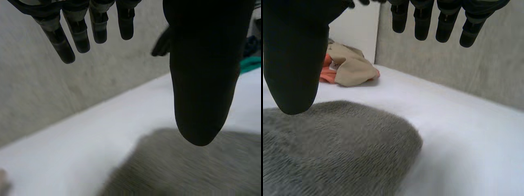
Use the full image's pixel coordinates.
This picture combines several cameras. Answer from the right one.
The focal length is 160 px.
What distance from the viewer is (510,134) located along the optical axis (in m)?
0.373

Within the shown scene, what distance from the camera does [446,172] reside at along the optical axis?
0.764 feet

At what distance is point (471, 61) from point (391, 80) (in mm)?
325

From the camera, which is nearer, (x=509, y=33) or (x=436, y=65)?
(x=509, y=33)

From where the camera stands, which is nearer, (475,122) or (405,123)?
(405,123)

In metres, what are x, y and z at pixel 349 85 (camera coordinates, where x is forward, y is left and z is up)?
(0.501, 0.134, 0.035)

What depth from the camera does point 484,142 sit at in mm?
324

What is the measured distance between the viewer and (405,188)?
20.0 centimetres

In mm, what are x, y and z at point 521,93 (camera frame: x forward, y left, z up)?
(547, -443, 10)

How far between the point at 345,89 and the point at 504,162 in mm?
416

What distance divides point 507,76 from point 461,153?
0.436m

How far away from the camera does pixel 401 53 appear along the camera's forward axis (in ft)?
2.803

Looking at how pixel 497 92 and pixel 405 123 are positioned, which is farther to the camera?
pixel 497 92

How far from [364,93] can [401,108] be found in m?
0.132

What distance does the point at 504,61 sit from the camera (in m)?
0.560

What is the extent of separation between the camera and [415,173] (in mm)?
225

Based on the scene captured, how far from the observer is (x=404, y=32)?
81.8 centimetres
